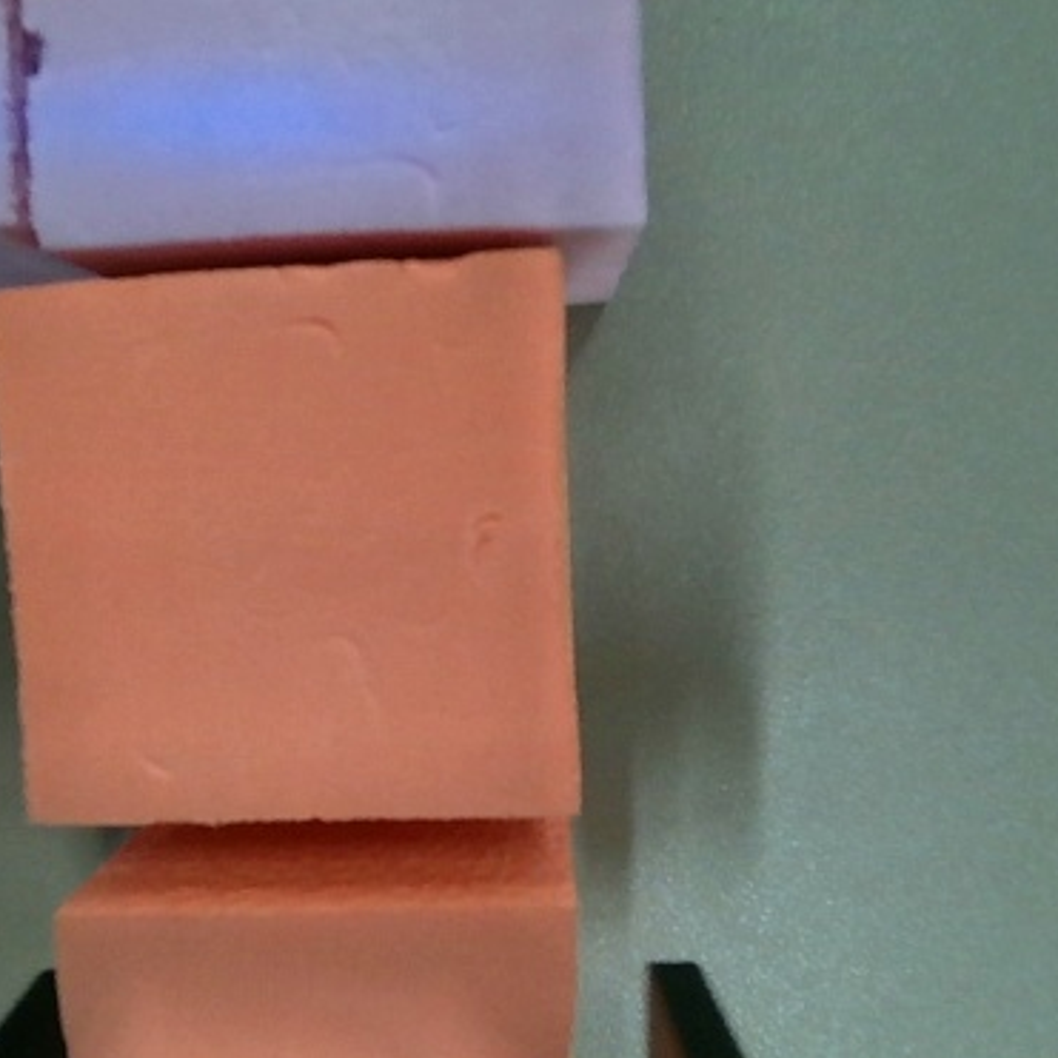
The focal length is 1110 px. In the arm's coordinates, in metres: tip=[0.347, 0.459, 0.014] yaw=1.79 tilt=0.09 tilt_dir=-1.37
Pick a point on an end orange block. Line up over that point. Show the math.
End orange block: pixel (317, 1045)
Spot straight below the gripper: (373, 993)
Error right in the image ≈ 0.000 m
Error up in the image ≈ 0.012 m, ignoring height (the point only appears below the landing spot because of the viewpoint)
Image right, in the arm's axes = (cos(yaw), sin(yaw)) = (cos(1.79), sin(1.79)) = (-0.217, 0.976)
Image up, in the arm's axes = (-sin(yaw), cos(yaw)) = (-0.976, -0.217)
Move = error right × image right + error up × image up = 0.000 × (-0.217, 0.976) + 0.012 × (-0.976, -0.217) = (-0.012, -0.003) m
Target = tip + move = (0.347, 0.459) + (-0.012, -0.003) = (0.335, 0.456) m
Distance to move = √((-0.012)² + (-0.003)²) = 0.012 m
Lined up already (within 0.02 m)? 0.012 < 0.02, so yes
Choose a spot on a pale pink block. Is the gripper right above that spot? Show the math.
Pale pink block: pixel (323, 75)
Spot straight below the gripper: (373, 993)
Error right in the image ≈ 0.005 m, ignoring height (the point only appears left of the landing spot because of the viewpoint)
Error up in the image ≈ 0.117 m
Image right, in the arm's axes = (cos(yaw), sin(yaw)) = (cos(1.79), sin(1.79)) = (-0.217, 0.976)
Image up, in the arm's axes = (-sin(yaw), cos(yaw)) = (-0.976, -0.217)
Move = error right × image right + error up × image up = 0.005 × (-0.217, 0.976) + 0.117 × (-0.976, -0.217) = (-0.115, -0.021) m
Target = tip + move = (0.347, 0.459) + (-0.115, -0.021) = (0.232, 0.438) m
Distance to move = √((-0.115)² + (-0.021)²) = 0.117 m
Lined up (within 0.02 m)? 0.117 ≥ 0.02, so no
